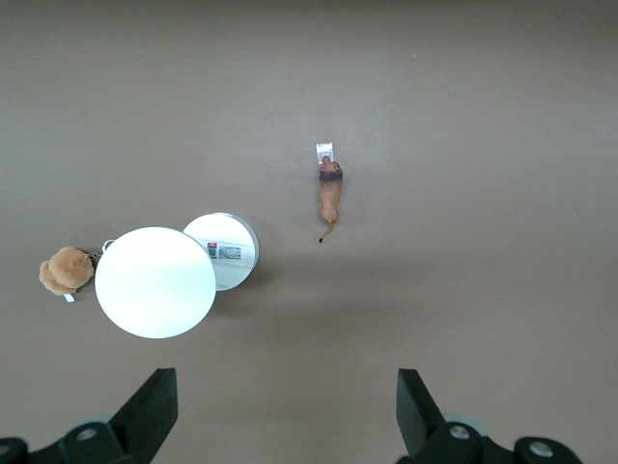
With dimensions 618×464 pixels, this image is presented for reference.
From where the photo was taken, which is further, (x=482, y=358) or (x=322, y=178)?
(x=482, y=358)

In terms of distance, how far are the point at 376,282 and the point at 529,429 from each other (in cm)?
36.1

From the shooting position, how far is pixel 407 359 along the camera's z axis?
608 mm

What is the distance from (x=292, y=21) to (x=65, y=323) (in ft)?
1.963

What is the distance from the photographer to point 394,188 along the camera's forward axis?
1.895 ft

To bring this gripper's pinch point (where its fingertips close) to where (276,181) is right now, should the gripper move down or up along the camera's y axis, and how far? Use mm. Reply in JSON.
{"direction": "up", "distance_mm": 147}

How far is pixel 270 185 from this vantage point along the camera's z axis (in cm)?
57.9

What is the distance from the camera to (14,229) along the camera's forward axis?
593mm

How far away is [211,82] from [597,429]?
83.6 cm

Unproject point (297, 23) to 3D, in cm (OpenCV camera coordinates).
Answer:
(-2.1, -31.5, 55.1)

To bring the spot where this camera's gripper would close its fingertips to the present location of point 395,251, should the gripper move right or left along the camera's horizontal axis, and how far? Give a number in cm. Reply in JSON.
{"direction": "right", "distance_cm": 14.1}

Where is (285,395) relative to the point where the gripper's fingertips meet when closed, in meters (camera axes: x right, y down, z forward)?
(-0.034, 0.203, 0.456)

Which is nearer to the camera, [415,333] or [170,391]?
[170,391]

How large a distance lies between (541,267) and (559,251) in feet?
0.121

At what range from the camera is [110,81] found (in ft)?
1.850

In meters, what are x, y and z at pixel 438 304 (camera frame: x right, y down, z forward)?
(0.203, 0.108, 0.597)

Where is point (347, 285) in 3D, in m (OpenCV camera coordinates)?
(0.056, 0.078, 0.596)

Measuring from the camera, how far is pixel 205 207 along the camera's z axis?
58.5cm

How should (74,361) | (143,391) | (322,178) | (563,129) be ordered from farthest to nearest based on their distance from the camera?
1. (74,361)
2. (563,129)
3. (322,178)
4. (143,391)

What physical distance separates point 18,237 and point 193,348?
331 millimetres

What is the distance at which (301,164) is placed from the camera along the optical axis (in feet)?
1.888

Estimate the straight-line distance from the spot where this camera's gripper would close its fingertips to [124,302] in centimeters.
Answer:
28.4

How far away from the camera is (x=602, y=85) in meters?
0.555

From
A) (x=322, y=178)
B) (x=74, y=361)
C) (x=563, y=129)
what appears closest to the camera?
(x=322, y=178)

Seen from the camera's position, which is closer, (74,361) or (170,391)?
(170,391)

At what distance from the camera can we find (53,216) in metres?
0.590

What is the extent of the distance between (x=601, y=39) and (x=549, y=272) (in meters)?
0.352
